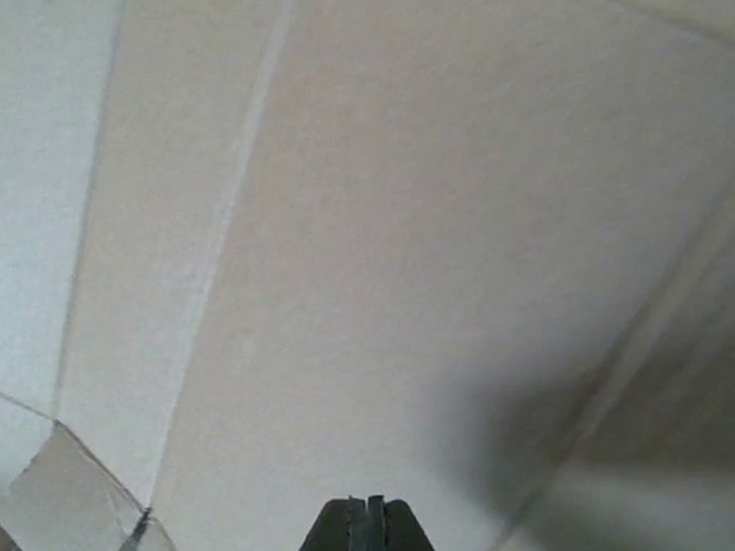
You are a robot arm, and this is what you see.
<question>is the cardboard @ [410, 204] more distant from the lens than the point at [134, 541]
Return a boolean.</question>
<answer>false</answer>
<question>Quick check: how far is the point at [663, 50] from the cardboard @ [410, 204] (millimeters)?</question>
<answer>~44 millimeters</answer>
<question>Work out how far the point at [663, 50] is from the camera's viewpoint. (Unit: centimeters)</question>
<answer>8.4 centimeters from the camera.</answer>
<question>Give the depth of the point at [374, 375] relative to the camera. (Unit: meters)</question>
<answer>I'd say 0.121 meters.</answer>
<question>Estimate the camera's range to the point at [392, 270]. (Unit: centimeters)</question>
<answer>It's roughly 11.5 centimeters from the lens.</answer>
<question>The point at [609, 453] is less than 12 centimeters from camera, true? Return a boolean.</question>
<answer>true</answer>
